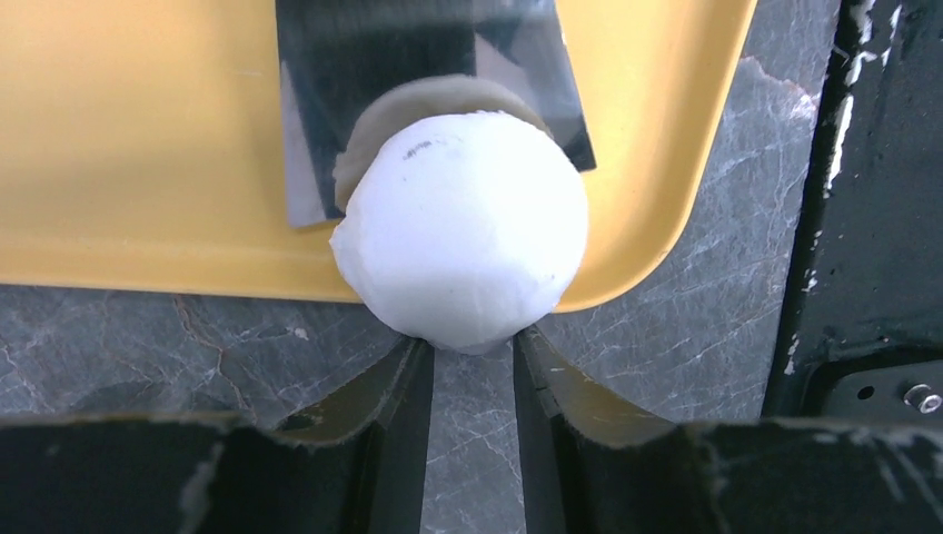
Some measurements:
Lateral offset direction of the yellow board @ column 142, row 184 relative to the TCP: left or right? Should be left.
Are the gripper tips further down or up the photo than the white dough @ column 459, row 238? In the photo, the gripper tips appear further down.
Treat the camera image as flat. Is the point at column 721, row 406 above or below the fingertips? The point at column 721, row 406 appears below the fingertips in the camera image.
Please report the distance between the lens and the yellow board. About 12.2 centimeters from the camera.
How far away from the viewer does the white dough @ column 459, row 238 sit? Roughly 10.9 centimeters from the viewpoint.
